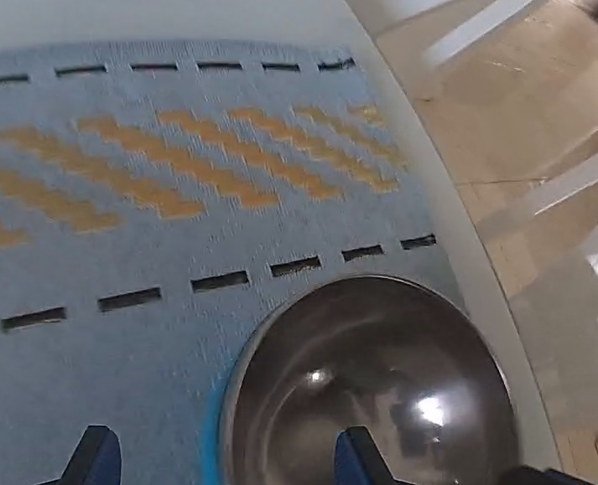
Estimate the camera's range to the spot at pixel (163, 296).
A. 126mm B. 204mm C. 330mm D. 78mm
B. 204mm

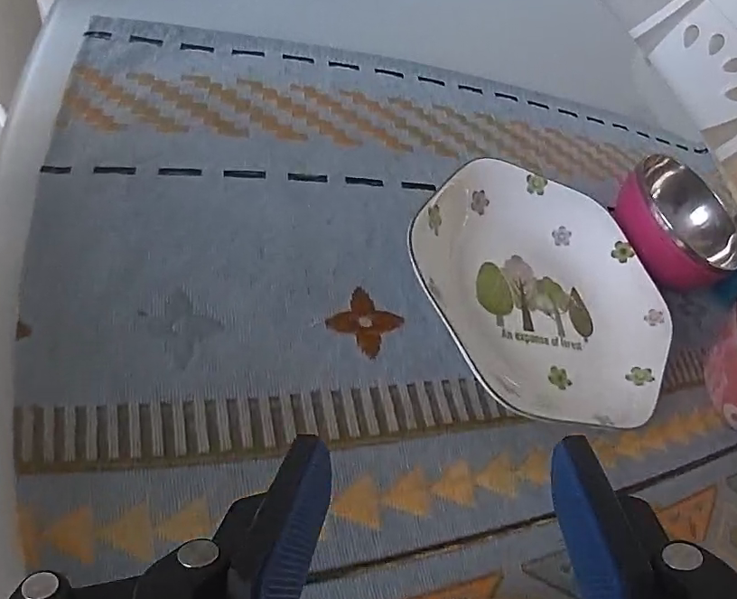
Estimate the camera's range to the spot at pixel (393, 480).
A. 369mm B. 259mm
B. 259mm

